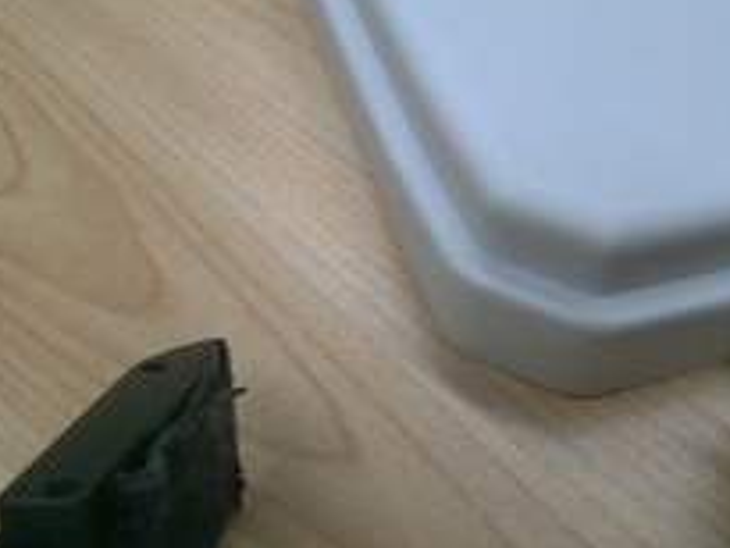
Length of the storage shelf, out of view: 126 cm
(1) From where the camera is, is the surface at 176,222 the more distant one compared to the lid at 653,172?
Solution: yes
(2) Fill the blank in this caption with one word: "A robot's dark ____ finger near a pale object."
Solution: gripper
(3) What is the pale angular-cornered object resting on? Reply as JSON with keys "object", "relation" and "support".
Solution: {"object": "pale angular-cornered object", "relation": "on", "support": "wooden-looking surface"}
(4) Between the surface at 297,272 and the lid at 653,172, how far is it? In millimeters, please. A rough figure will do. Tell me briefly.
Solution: It's about 57 mm.
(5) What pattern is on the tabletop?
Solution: Light brown wood grain
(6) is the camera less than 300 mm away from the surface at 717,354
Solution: yes
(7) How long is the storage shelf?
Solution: The storage shelf is 126 cm long.
